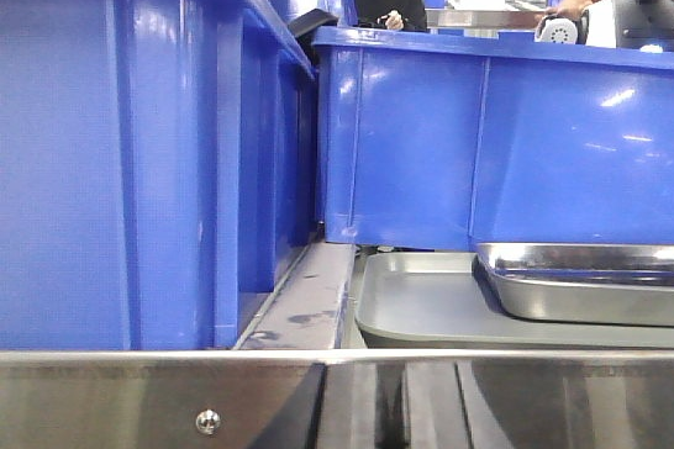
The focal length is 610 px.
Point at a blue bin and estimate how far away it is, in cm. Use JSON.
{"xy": [506, 140], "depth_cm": 50.3}
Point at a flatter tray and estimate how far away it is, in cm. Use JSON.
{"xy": [607, 289], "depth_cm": 35.2}
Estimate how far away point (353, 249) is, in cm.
48.8
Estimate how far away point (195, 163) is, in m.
0.232
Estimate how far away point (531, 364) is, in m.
0.243
